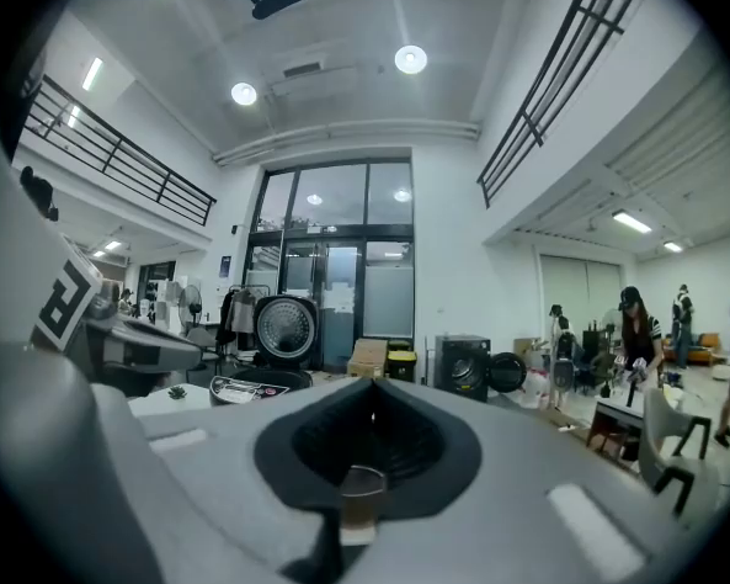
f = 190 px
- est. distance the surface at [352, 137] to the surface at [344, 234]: 2.2 m
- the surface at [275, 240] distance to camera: 3.6 m
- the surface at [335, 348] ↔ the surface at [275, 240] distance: 2.5 m
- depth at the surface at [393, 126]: 2.9 m
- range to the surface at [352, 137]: 3.3 m
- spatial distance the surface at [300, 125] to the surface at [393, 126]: 2.0 m
